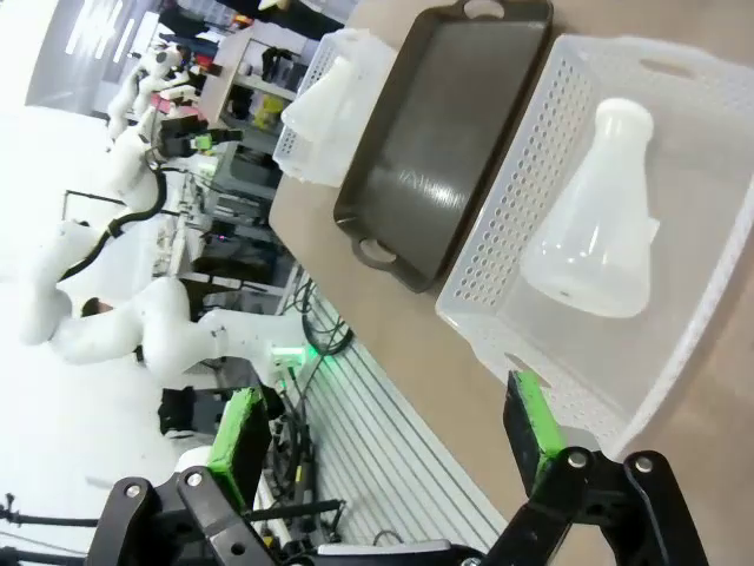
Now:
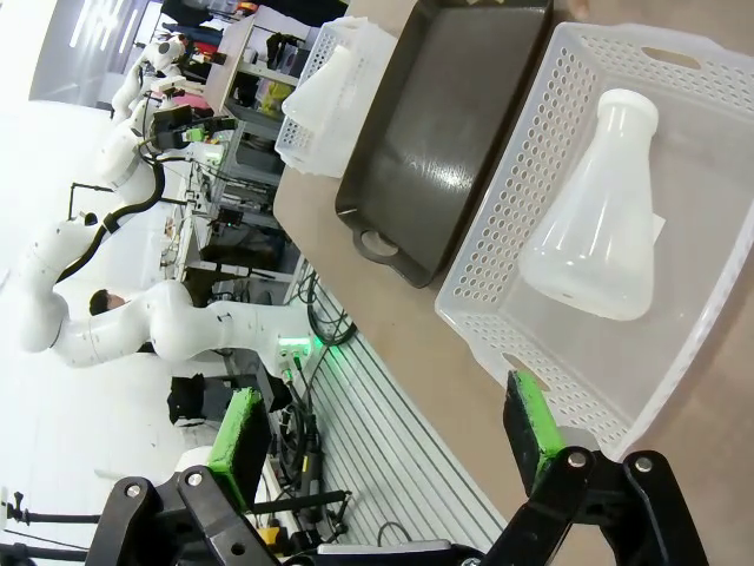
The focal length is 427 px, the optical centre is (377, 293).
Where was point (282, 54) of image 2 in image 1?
[277, 68]
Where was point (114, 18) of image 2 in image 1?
[111, 26]
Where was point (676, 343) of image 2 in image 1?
[673, 340]
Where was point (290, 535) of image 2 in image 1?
[283, 545]
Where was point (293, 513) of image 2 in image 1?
[286, 523]
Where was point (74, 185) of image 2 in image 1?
[68, 192]
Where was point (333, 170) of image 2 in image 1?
[332, 179]
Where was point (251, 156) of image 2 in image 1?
[244, 169]
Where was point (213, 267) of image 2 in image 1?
[206, 278]
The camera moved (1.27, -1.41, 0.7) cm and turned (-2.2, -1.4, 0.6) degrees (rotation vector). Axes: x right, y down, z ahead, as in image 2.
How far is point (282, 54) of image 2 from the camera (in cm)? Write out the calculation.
Match in image 1: (277, 68)
Lens distortion: too large to triangulate
Depth ≈ 363.1 cm
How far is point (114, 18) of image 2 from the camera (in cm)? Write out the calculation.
Match in image 1: (111, 26)
Lens distortion: too large to triangulate
Depth ≈ 364.6 cm
